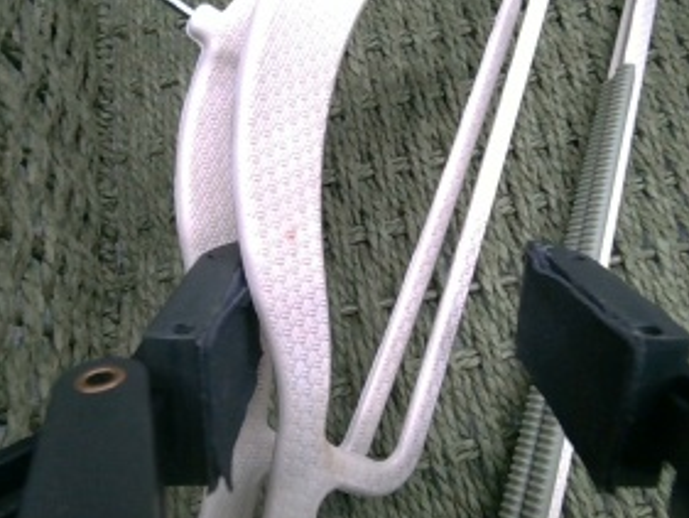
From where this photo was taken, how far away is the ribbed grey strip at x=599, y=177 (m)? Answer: 0.183 meters.
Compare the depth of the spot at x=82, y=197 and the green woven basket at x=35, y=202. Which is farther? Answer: The spot at x=82, y=197.
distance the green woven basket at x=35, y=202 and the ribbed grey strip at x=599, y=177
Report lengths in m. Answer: 0.173 meters.
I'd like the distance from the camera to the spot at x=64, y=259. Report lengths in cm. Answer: 14.4 centimeters.
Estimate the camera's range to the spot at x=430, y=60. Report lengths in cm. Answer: 20.1 centimeters.
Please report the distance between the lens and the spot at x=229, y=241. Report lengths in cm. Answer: 9.1 centimeters.
